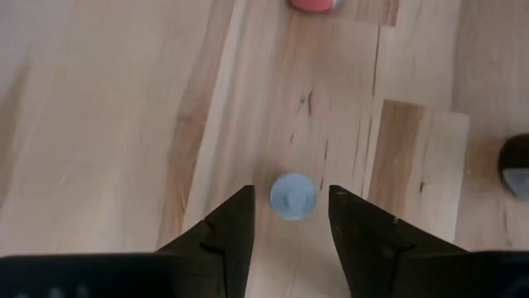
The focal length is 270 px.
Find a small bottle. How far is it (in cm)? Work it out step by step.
Location: (293, 193)
Edges: (293, 173), (293, 219)
Size in the image = 219 - 173 = 46 px
Actual size ~ 2.2 cm
Depth = focal length * actual size / size in the image = 270 * 2.2 / 46 = 12.9 cm
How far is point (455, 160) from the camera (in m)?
0.13
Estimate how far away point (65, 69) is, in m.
0.14
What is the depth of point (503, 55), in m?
0.14
